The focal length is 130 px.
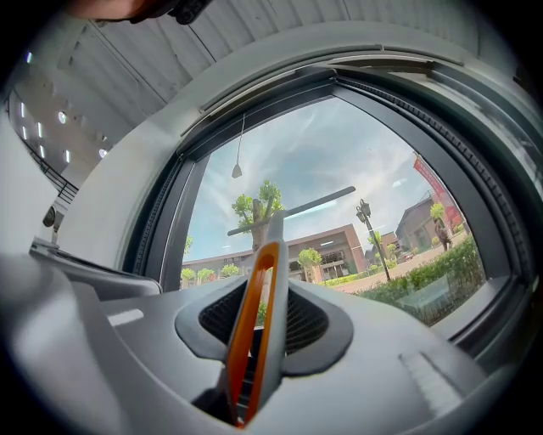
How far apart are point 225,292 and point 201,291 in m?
0.02

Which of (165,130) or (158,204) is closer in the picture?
(158,204)

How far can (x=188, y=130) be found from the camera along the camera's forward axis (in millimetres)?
606

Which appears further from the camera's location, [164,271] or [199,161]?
[199,161]

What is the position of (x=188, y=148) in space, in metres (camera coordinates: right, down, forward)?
(-0.394, -0.327, 0.536)

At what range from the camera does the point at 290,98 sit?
389 millimetres

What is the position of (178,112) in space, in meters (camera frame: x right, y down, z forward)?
(-0.626, -0.710, 0.644)

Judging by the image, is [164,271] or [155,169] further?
[155,169]

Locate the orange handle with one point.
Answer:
[256,295]

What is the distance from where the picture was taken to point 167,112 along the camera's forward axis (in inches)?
21.86

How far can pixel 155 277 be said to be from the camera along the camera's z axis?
1.007 feet

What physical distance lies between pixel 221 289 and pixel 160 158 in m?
0.74

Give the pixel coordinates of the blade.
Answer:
[298, 209]

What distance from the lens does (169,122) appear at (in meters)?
0.57

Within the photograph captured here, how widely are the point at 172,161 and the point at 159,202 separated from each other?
0.905 feet

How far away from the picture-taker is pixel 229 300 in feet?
0.25

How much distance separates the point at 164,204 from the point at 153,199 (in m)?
0.06

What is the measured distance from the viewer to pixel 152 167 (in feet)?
1.48

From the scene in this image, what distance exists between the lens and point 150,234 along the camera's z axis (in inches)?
13.49
